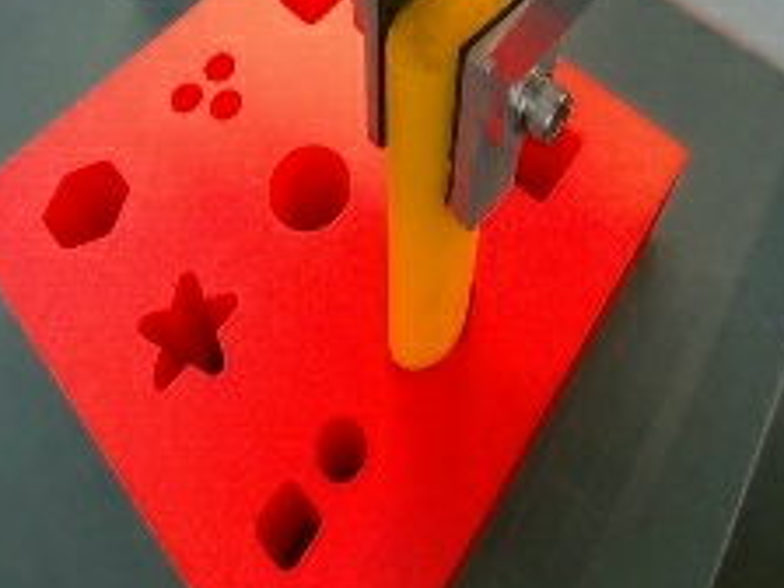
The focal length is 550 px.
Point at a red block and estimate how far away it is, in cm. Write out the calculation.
Location: (218, 334)
Edges: (29, 143), (523, 448)
Apparent size = sqrt((523 - 29)**2 + (448 - 143)**2) = 581 px
True size ~ 23.8 cm
Depth = focal length * true size / apparent size = 550 * 23.8 / 581 = 22.5 cm
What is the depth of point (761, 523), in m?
0.214
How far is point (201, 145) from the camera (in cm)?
24.7
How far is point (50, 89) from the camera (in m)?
0.335
